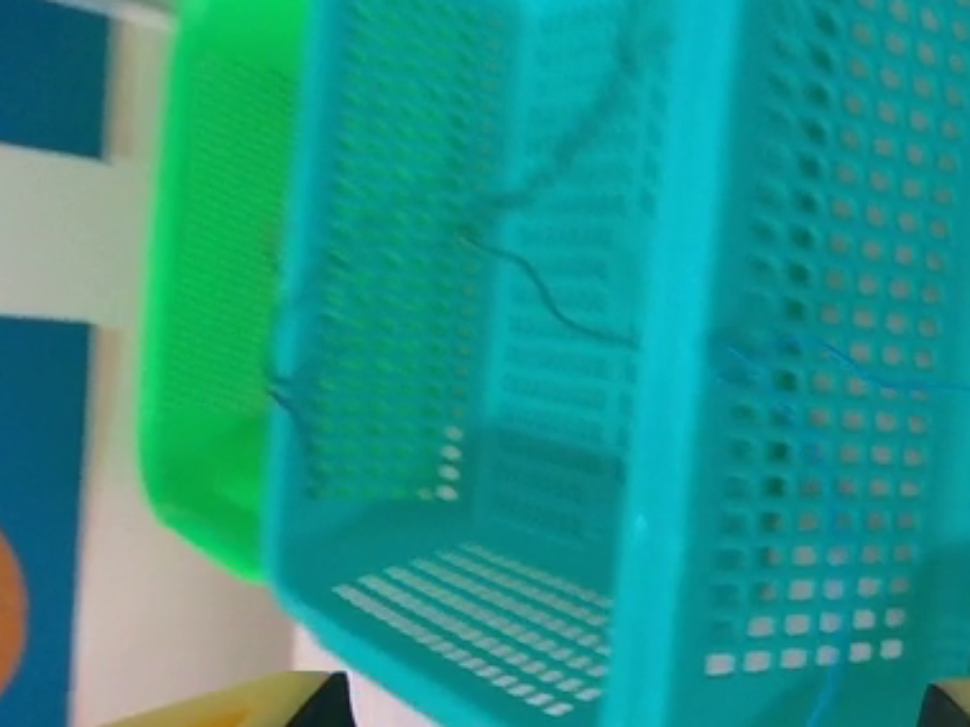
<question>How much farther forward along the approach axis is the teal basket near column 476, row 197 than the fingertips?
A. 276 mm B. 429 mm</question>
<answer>B. 429 mm</answer>
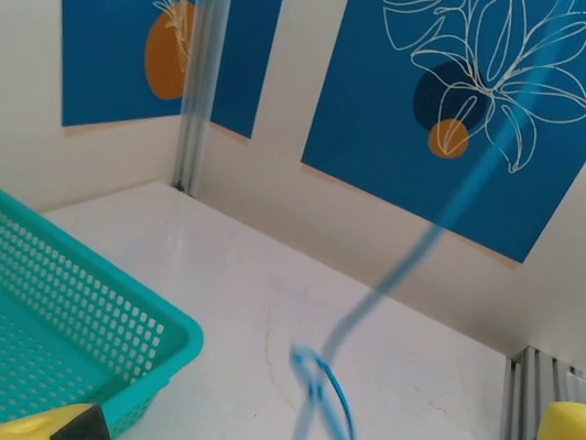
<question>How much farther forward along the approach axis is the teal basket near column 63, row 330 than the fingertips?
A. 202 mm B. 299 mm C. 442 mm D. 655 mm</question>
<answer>B. 299 mm</answer>
